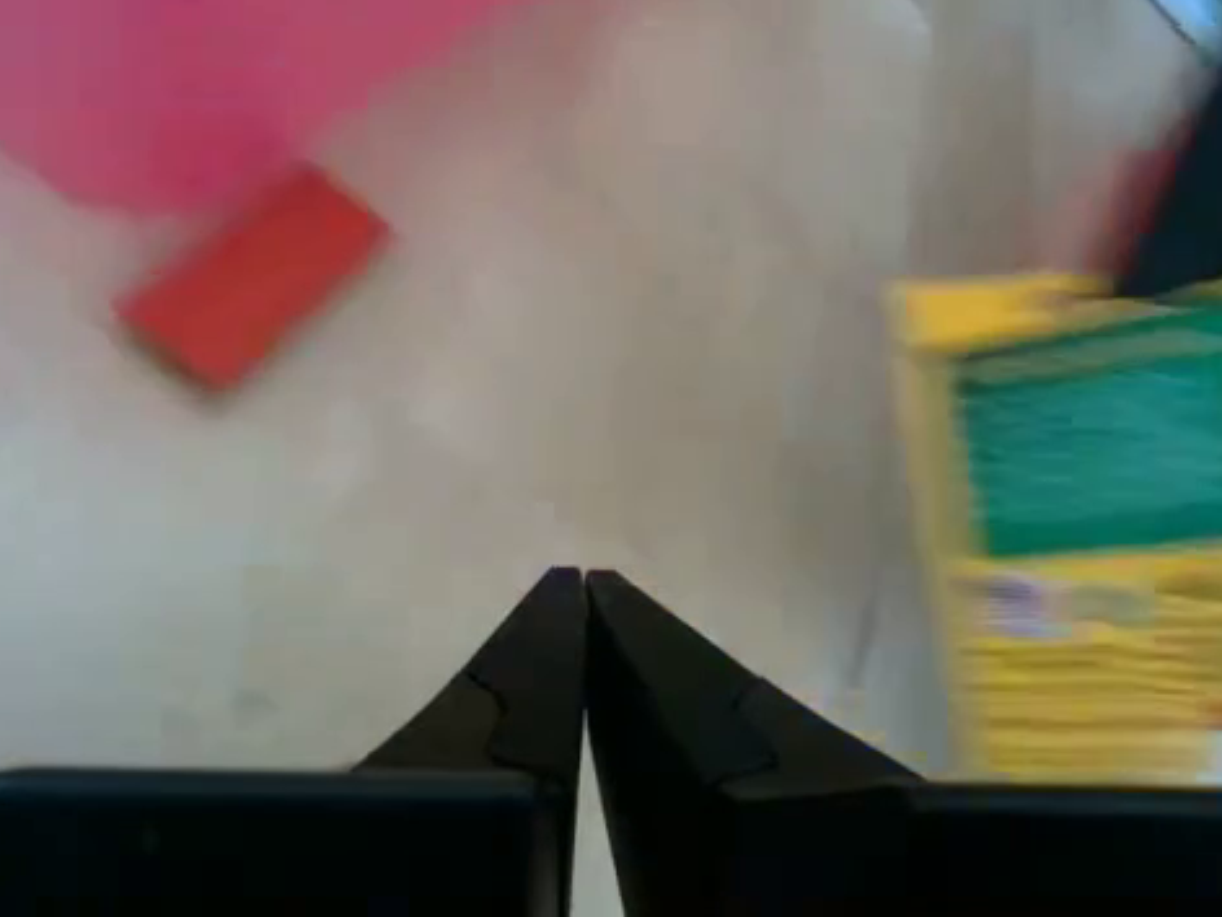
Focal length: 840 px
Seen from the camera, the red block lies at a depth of 14 centimeters.
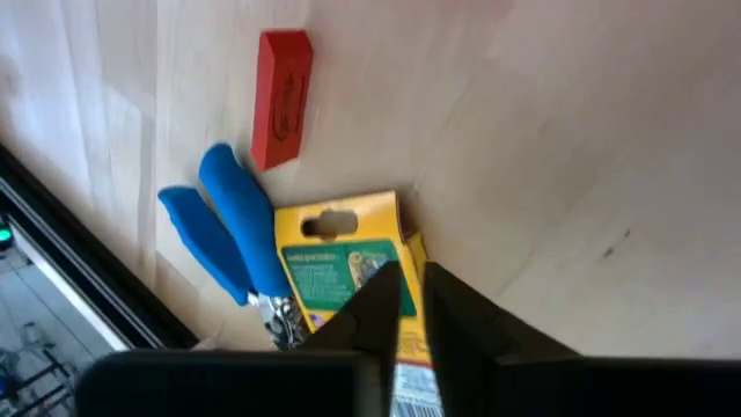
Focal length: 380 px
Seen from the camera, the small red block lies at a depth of 13 centimeters.
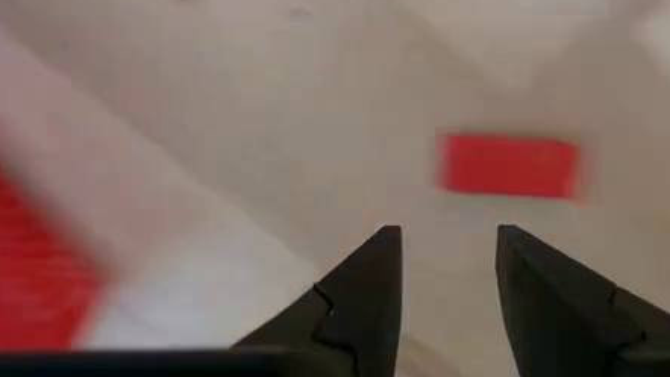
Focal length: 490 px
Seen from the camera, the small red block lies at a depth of 18 centimeters.
